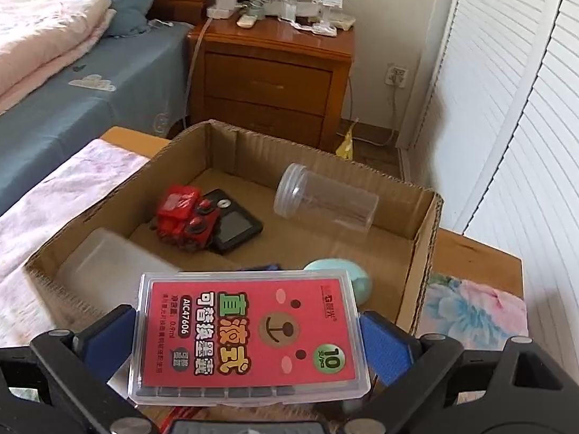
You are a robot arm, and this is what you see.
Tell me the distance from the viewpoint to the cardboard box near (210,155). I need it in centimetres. 42.8
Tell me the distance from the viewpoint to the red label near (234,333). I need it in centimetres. 13.1
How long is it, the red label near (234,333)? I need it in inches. 2.8
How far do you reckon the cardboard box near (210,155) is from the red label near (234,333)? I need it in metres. 0.319
